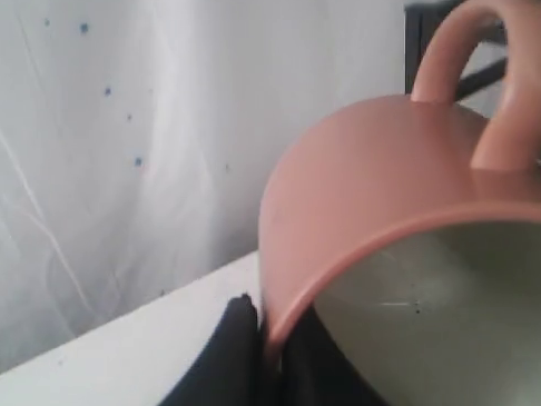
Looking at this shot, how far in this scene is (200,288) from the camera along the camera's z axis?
2.395ft

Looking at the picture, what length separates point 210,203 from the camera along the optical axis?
2.658 feet

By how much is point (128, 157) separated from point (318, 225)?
25.62 inches

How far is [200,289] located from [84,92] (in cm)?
28.9

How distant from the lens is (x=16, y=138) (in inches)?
24.35

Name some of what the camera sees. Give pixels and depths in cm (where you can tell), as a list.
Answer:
- pink mug (386, 182): 10.1 cm
- loop handle (509, 71)

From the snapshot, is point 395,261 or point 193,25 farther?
point 193,25

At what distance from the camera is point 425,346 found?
155 millimetres

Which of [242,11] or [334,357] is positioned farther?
[242,11]

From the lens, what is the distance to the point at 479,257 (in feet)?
0.510

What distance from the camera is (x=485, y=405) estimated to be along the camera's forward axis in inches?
5.62

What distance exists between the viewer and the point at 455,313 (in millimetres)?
156

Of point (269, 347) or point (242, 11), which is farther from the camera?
point (242, 11)

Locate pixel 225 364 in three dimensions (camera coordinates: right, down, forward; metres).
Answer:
(-0.007, 0.026, 0.087)

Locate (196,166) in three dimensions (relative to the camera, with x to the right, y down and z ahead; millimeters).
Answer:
(-105, -52, 771)

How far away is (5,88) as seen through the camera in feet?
1.922

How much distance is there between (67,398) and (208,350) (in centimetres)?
59.0

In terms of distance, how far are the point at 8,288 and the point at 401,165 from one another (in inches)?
27.54
